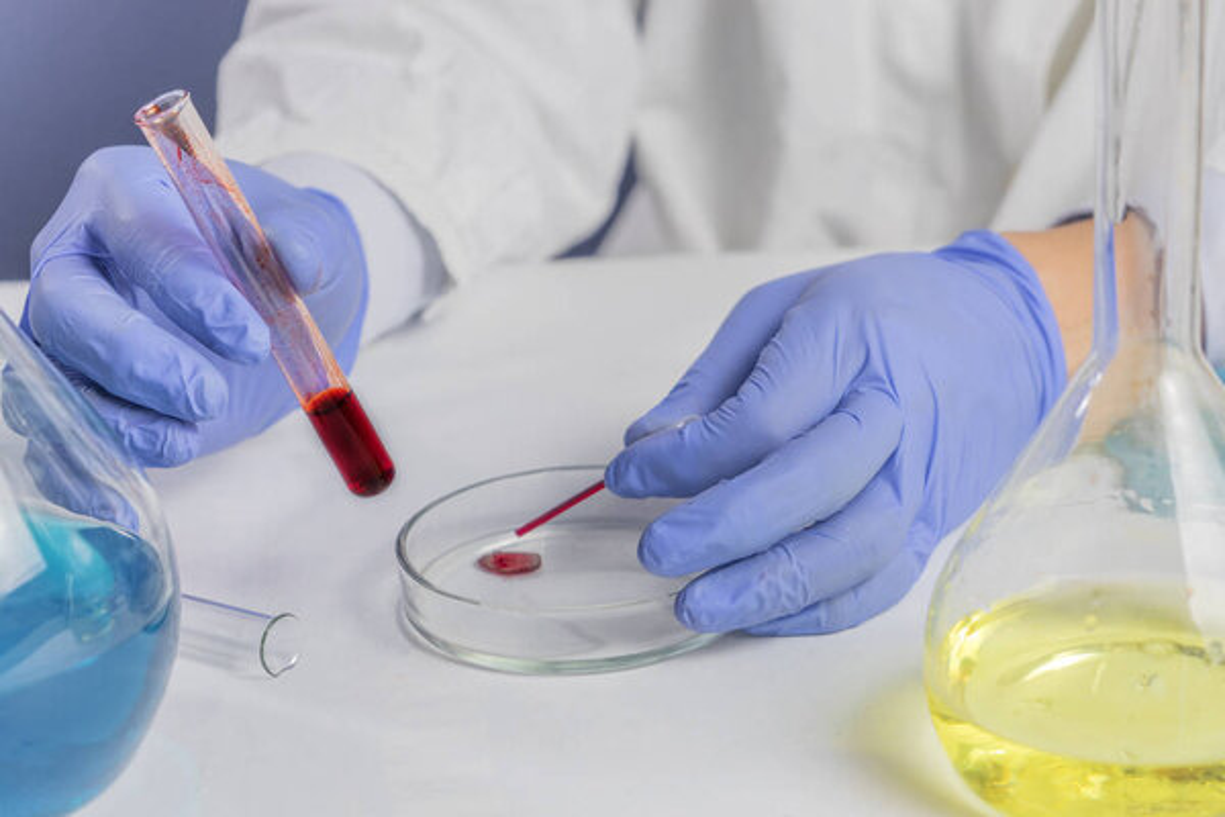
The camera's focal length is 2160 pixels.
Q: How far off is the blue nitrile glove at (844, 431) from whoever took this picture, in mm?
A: Maybe 643 mm.
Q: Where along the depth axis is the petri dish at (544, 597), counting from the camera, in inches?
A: Around 26.0 in.
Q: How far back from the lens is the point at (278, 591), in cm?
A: Looks like 68.2 cm.
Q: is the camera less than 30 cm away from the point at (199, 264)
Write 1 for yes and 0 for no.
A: 0
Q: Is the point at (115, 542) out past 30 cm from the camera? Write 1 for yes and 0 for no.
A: 1
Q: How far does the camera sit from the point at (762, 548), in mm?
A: Roughly 632 mm from the viewpoint.
